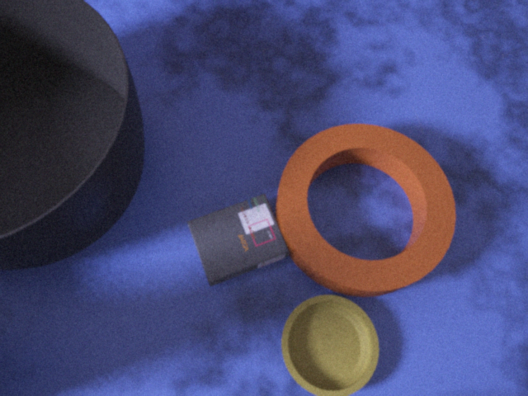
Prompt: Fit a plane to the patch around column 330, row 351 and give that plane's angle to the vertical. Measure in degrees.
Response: 90

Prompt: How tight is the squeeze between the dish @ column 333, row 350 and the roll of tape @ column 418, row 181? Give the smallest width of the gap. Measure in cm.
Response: 0.4

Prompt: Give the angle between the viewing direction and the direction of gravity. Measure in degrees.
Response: 21

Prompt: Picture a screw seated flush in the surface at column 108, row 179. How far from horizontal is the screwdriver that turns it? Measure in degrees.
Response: 2

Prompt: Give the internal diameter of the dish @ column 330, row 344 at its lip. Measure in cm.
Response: 5.0

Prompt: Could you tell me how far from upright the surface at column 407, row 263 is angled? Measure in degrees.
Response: 90

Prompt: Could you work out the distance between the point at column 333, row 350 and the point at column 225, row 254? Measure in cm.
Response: 8.7

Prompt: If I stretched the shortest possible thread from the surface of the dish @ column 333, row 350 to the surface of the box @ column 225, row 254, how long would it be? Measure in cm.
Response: 3.1

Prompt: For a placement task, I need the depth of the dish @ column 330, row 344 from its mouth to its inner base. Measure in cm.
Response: 0.8

